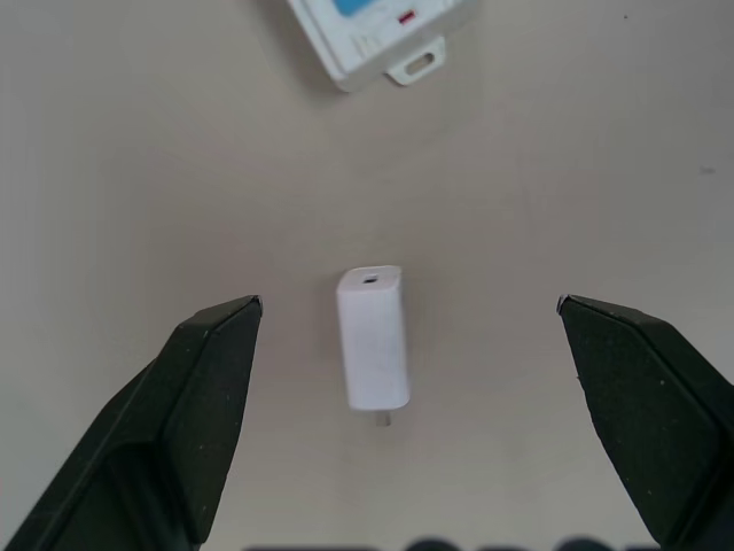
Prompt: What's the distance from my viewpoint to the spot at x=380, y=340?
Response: 168 mm

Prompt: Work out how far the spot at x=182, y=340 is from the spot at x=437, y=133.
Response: 137 mm

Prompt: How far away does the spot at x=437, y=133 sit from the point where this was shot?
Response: 178 mm

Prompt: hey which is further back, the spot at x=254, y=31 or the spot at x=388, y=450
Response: The spot at x=388, y=450

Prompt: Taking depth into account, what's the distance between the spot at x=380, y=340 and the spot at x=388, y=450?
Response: 71 mm

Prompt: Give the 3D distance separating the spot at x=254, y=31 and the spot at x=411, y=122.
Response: 70 mm

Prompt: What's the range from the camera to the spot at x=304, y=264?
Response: 198 mm

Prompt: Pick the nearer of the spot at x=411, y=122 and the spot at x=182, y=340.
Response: The spot at x=182, y=340

